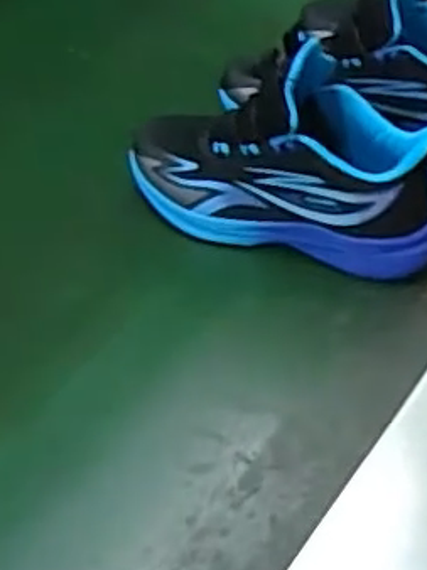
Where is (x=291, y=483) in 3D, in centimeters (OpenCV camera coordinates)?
(5.0, 12.7, 60.4)

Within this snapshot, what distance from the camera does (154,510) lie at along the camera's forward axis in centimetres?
70.0

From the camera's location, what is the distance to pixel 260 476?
2.006ft

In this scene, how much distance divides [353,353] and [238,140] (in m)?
0.182

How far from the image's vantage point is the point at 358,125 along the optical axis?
704mm

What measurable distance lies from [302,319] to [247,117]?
0.158 m

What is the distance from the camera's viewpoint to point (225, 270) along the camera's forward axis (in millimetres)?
745

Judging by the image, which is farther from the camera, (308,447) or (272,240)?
(272,240)

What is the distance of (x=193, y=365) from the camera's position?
28.16 inches

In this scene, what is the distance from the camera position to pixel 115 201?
795 millimetres

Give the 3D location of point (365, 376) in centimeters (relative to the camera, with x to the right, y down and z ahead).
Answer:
(11.0, 6.7, 67.9)

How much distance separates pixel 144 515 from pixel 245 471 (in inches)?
4.55

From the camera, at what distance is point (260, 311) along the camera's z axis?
2.377ft

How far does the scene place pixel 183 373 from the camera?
2.345 ft

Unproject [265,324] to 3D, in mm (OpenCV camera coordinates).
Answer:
(40, 30, 718)

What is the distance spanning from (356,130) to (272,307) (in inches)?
5.88

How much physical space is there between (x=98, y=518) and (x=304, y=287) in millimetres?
229

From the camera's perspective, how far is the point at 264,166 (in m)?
0.699

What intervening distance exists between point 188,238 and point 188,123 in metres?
0.093
